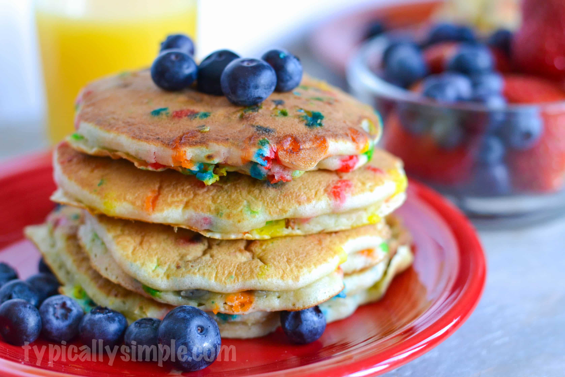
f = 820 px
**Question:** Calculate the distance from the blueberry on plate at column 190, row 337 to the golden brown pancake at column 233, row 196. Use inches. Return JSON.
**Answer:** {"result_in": 1.6}

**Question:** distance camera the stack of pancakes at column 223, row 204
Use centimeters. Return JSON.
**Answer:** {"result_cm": 23.0}

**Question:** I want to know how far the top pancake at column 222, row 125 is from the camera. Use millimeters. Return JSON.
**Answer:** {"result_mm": 233}

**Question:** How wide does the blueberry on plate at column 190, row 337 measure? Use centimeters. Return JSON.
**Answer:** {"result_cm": 1.7}

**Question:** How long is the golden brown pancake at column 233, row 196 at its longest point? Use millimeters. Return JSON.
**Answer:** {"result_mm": 98}

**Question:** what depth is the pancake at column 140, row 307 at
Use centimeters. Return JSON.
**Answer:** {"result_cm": 23.6}

